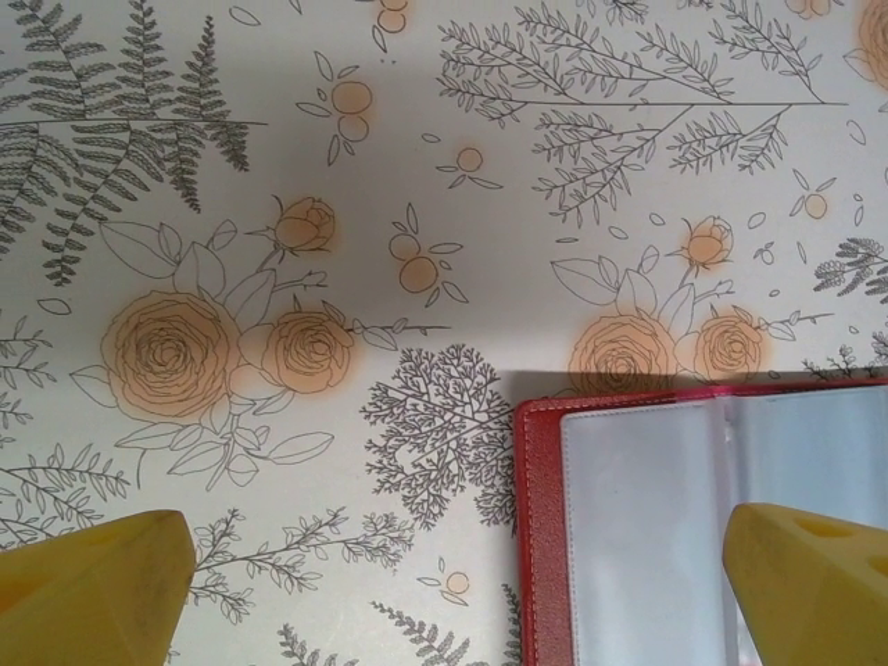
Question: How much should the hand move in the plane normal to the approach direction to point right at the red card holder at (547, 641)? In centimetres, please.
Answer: 2.9cm to the right, 9.1cm down

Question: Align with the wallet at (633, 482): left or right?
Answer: Right

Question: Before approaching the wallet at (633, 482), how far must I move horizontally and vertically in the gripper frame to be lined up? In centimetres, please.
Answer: 6.0cm to the right, 5.2cm down

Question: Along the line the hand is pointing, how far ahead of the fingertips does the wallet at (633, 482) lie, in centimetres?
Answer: About 7.2cm

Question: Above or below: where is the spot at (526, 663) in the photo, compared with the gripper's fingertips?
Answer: Below

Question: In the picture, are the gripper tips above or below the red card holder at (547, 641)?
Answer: Above

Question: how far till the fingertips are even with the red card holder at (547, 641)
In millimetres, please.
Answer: About 42mm

